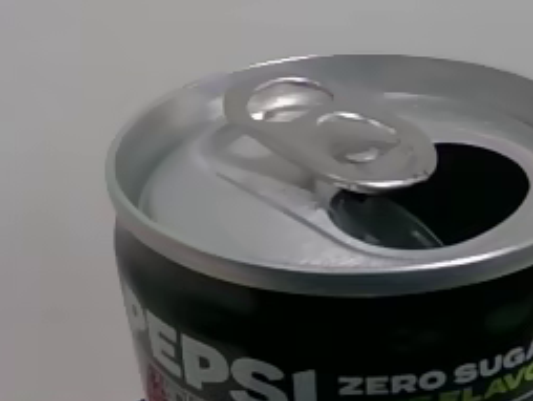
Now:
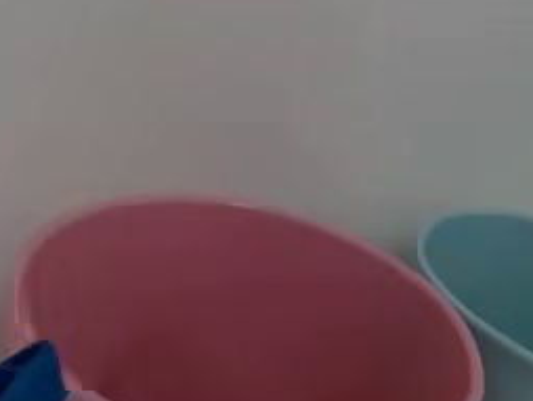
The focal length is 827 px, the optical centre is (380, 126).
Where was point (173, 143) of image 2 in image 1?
out of view
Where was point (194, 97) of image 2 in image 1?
out of view
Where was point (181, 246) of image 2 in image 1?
out of view
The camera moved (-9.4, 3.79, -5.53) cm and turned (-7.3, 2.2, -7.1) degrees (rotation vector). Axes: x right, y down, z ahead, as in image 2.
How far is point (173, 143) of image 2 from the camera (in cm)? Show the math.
Same point in image 1: out of view, so can't triangulate
Depth ~ 36.1 cm
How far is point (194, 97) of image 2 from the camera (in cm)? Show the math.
Same point in image 1: out of view, so can't triangulate
Depth ~ 35.7 cm
